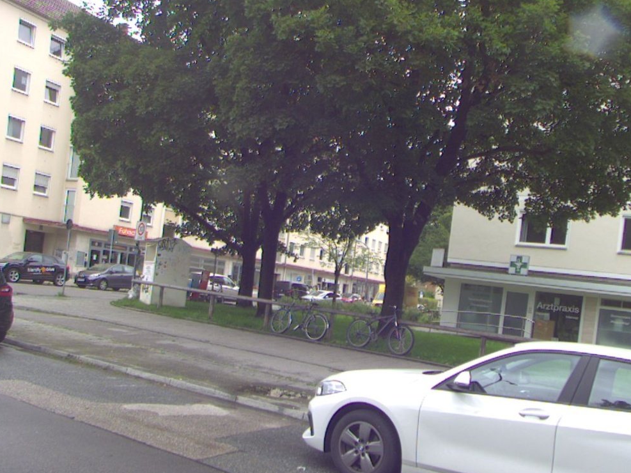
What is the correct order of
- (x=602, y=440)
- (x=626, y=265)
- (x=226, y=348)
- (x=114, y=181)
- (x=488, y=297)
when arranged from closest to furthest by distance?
(x=602, y=440) < (x=226, y=348) < (x=114, y=181) < (x=626, y=265) < (x=488, y=297)

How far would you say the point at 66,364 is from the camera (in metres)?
9.87

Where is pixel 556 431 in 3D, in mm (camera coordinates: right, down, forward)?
(1782, 1386, 4541)

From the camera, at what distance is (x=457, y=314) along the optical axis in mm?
28646

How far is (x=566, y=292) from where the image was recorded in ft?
86.7

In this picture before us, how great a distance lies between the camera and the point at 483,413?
4.84m

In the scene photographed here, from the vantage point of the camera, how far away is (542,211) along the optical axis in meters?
18.2

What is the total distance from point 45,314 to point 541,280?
19.4m

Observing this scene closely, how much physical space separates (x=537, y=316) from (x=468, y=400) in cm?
2370

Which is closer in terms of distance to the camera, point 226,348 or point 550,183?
point 226,348

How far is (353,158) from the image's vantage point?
46.1 feet

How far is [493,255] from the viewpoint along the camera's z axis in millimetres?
28195

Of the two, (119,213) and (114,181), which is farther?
(119,213)

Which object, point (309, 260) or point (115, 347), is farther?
point (309, 260)

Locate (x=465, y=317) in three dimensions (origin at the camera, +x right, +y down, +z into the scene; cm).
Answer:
(683, 356, 2850)

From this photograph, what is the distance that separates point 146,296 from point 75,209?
22306 millimetres

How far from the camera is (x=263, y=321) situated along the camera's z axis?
62.9 feet

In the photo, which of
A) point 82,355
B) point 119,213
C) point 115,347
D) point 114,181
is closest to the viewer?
point 82,355

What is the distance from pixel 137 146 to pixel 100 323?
16.2ft

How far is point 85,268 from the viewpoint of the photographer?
40.3 meters

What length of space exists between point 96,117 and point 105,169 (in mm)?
1962

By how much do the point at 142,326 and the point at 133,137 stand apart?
5117 mm

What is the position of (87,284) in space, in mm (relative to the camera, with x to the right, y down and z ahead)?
(-12033, 2476, 33411)
